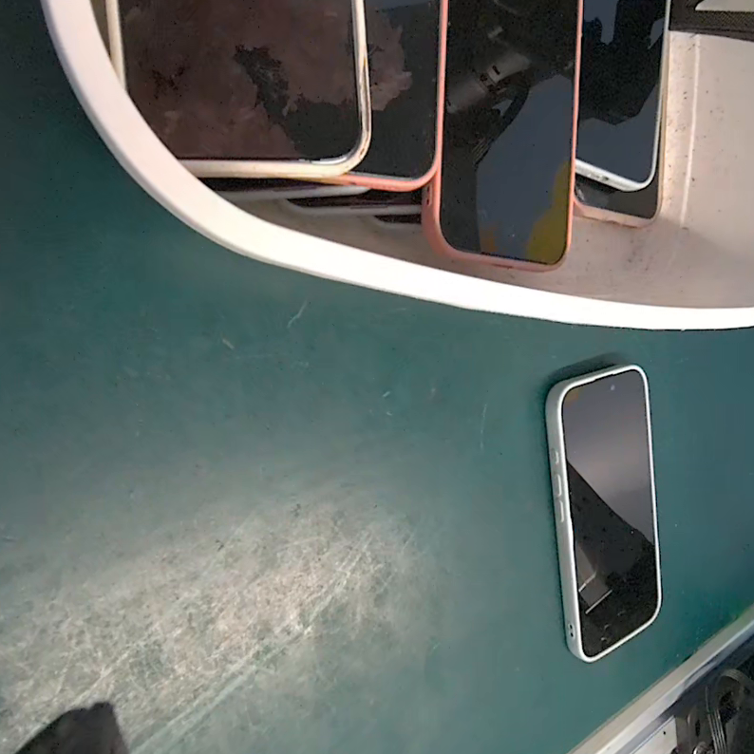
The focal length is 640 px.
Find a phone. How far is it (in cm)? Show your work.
Position in the image: (596, 413)
Opposite edges: (594, 373), (617, 646)
Size in the image = √((617 − 594)² + (646 − 373)²) = 274 px
Physical size ≈ 14.9 cm
Distance from the camera = focal length × physical size / size in the image = 640 × 14.9 / 274 = 34.8 cm
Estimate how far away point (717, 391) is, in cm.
42.9
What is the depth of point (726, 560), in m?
0.445
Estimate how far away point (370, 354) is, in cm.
27.1
